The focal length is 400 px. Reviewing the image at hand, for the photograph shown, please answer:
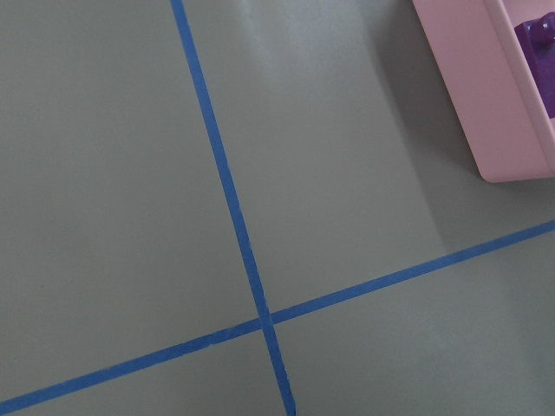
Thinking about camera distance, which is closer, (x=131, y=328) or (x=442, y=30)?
(x=131, y=328)

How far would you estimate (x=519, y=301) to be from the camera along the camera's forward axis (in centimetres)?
40.0

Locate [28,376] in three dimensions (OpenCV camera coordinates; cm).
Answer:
(-19.6, 13.1, 31.6)

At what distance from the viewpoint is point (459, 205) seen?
397 mm

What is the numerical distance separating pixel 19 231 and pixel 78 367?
11.9 cm

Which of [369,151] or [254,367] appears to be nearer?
[254,367]

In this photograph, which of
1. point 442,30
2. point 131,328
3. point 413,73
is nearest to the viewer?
point 131,328

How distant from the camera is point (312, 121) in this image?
37.6cm

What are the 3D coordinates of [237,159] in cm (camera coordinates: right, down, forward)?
(-3.6, -4.6, 36.1)

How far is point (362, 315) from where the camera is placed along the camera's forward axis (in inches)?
14.54

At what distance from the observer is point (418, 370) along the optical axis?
37.5 cm

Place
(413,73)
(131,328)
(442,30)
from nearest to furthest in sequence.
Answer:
(131,328)
(442,30)
(413,73)

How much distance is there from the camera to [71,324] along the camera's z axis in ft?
1.06

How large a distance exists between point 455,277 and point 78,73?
38.9 cm

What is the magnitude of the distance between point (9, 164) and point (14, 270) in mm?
86

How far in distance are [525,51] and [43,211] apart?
45.7 centimetres

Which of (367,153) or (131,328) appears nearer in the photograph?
(131,328)

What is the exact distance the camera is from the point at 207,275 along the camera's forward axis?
347mm

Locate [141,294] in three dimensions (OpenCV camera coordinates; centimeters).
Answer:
(-11.3, 7.0, 33.6)

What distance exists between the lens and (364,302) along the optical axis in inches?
14.61

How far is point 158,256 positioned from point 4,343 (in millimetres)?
134

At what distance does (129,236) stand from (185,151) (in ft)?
0.28

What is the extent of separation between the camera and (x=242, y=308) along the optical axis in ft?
1.15
